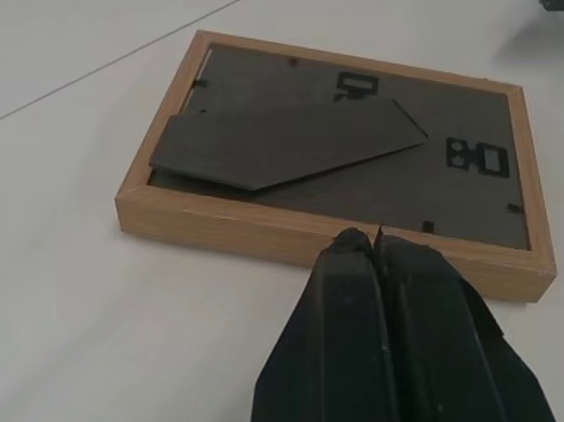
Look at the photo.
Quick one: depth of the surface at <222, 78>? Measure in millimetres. It's 264 millimetres away.
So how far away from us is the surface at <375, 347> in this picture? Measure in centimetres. Its depth is about 6.4 centimetres.
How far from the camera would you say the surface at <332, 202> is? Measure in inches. Roughly 8.6 inches.
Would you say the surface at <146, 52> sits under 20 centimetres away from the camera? no
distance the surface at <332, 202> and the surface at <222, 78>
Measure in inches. Close to 3.4 inches.
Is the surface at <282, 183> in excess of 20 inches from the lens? no
